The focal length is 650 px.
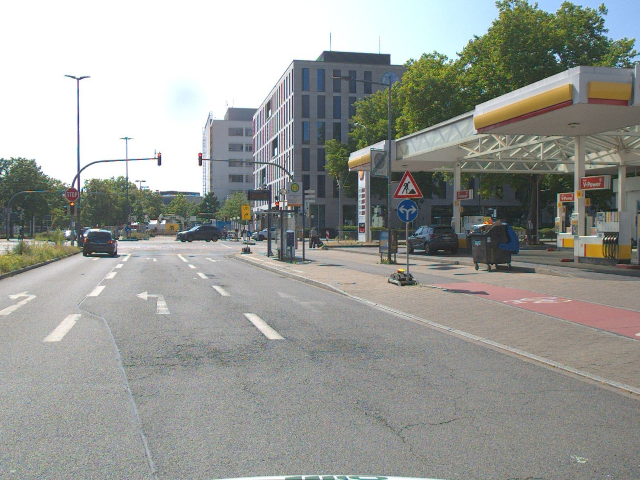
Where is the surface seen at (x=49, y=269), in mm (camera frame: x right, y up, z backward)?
(-10446, -1101, -24608)

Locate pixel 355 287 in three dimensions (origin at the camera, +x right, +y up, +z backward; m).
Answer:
(0.95, -1.24, -17.72)

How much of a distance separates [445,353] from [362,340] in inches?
55.5

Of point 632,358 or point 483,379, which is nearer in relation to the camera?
point 483,379

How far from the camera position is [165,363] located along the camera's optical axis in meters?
7.53

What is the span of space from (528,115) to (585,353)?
15138 mm

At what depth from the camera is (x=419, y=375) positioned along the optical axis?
726 cm

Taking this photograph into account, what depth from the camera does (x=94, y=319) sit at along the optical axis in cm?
1100

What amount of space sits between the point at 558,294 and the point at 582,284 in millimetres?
2235

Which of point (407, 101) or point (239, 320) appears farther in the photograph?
point (407, 101)

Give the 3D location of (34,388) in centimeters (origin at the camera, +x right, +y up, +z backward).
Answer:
(-278, -137, -621)

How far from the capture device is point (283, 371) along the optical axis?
7254mm

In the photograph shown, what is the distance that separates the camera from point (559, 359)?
8245mm

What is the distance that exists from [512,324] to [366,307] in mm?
3570

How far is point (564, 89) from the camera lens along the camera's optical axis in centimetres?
2013

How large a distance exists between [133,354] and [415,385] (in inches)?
139

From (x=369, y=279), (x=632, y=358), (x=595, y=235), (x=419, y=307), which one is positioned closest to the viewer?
(x=632, y=358)

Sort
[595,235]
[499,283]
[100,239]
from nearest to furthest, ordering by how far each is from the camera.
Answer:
[499,283]
[595,235]
[100,239]

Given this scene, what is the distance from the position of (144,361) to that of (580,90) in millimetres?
16582

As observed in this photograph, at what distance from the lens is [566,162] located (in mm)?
39059

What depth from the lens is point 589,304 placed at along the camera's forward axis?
12846 millimetres

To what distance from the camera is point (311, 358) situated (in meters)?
8.01

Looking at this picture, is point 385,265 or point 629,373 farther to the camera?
point 385,265
